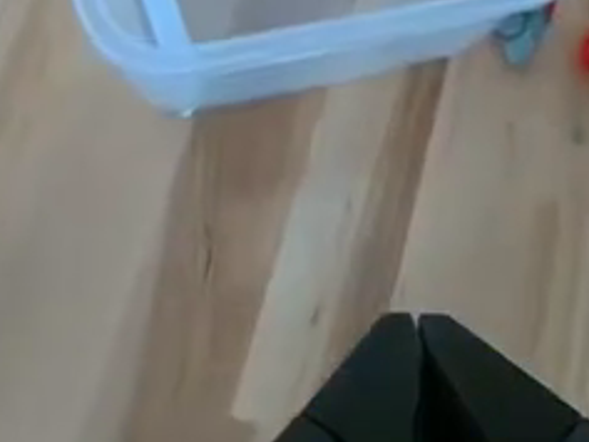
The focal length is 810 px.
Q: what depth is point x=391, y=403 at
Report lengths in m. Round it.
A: 0.08 m
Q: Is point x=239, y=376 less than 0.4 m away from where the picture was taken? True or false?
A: true
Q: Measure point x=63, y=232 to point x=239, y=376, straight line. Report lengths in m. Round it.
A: 0.08 m
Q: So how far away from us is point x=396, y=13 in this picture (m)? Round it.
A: 0.27 m
